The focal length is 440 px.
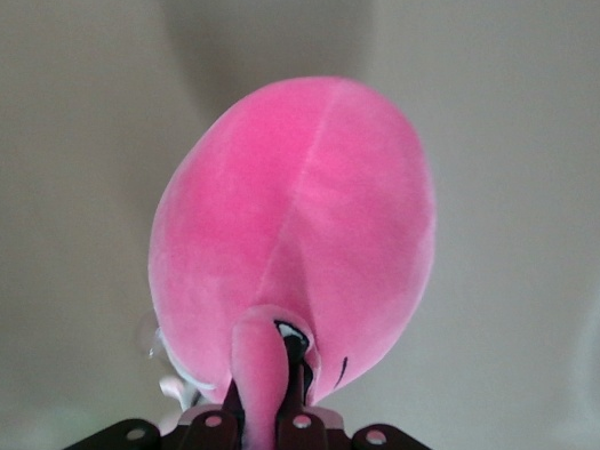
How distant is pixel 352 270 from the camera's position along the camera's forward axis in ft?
0.58

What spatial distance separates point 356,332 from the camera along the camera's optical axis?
17.6cm

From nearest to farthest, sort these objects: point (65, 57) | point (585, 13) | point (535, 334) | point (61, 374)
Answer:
point (585, 13)
point (65, 57)
point (535, 334)
point (61, 374)

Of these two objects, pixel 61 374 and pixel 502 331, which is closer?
pixel 502 331

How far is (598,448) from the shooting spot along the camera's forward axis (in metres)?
0.62

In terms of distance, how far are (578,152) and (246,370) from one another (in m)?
0.39

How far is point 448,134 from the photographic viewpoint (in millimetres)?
401

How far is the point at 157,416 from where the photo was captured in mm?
659

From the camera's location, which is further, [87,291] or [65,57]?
[87,291]

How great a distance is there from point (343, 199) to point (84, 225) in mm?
394

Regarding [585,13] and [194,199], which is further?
[585,13]

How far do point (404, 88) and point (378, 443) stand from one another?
33.2cm

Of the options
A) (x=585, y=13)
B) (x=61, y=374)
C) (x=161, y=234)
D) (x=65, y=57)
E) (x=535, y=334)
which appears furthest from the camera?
(x=61, y=374)

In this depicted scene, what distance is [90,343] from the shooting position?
58.4cm

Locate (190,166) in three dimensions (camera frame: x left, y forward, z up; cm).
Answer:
(5.2, 20.9, 2.8)

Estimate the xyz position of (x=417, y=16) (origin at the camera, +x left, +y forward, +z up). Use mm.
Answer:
(-93, 354, 164)

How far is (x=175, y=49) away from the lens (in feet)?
1.25

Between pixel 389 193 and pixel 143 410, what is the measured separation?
613mm

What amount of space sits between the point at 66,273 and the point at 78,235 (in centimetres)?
6.3

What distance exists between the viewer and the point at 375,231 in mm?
185

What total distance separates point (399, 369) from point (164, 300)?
1.488 feet

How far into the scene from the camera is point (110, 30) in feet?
1.24

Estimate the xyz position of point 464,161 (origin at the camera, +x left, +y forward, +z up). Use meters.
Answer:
(-0.152, 0.413, 0.058)
